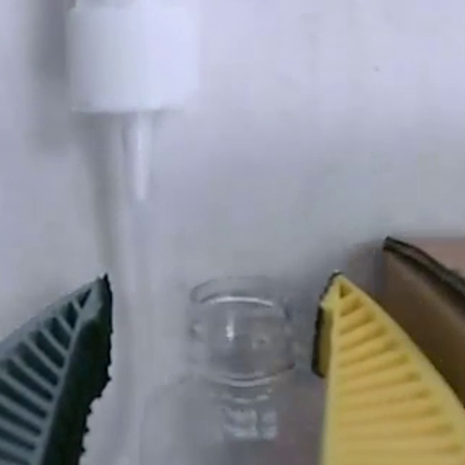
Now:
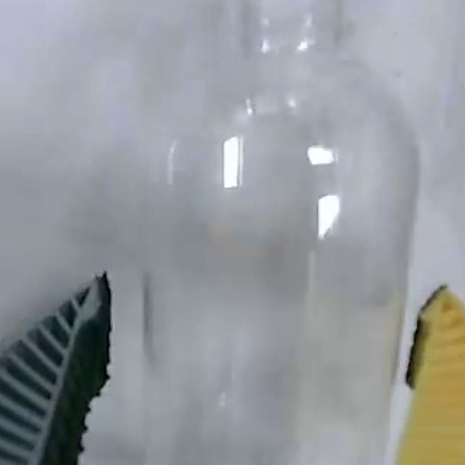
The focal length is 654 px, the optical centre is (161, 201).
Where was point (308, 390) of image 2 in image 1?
out of view
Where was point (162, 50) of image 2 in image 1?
out of view
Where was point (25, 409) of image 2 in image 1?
on the gripper
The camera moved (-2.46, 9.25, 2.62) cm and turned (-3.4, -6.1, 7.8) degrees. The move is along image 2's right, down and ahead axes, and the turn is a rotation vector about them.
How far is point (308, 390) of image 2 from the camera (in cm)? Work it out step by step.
Match in image 1: out of view, so can't triangulate
Depth by eye ≈ 13.3 cm
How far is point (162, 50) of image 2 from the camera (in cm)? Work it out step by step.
Match in image 1: out of view, so can't triangulate
Depth by eye ≈ 13.1 cm
